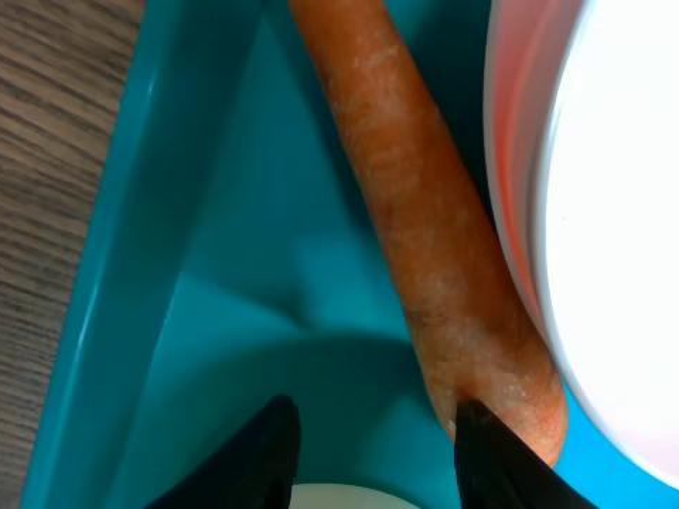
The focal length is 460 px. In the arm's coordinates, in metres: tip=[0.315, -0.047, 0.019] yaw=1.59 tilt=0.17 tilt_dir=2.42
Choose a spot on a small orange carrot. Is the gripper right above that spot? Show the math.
Small orange carrot: at (485, 361)
Spot straight below the gripper: (364, 356)
Gap right in the picture ≈ 0.023 m
Gap up in the picture ≈ 0.013 m
Picture right, in the arm's axes = (cos(yaw), sin(yaw)) = (cos(1.59), sin(1.59)) = (-0.019, 1.000)
Picture up, in the arm's axes = (-sin(yaw), cos(yaw)) = (-1.000, -0.019)
Move = gap right × picture right + gap up × picture up = 0.023 × (-0.019, 1.000) + 0.013 × (-1.000, -0.019) = (-0.013, 0.023) m
New position = tip + move = (0.315, -0.047) + (-0.013, 0.023) = (0.302, -0.024) m
Distance to move = √((-0.013)² + 0.023²) = 0.026 m
Lined up (within 0.02 m)? 0.026 ≥ 0.02, so no
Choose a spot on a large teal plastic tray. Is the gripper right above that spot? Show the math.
Large teal plastic tray: at (234, 308)
Spot straight below the gripper: (364, 356)
Gap right in the picture ≈ -0.031 m
Gap up in the picture ≈ 0.015 m
Picture right, in the arm's axes = (cos(yaw), sin(yaw)) = (cos(1.59), sin(1.59)) = (-0.019, 1.000)
Picture up, in the arm's axes = (-sin(yaw), cos(yaw)) = (-1.000, -0.019)
Move = gap right × picture right + gap up × picture up = -0.031 × (-0.019, 1.000) + 0.015 × (-1.000, -0.019) = (-0.014, -0.031) m
New position = tip + move = (0.315, -0.047) + (-0.014, -0.031) = (0.301, -0.078) m
Distance to move = √((-0.014)² + (-0.031)²) = 0.034 m
Lined up (within 0.02 m)? 0.034 ≥ 0.02, so no
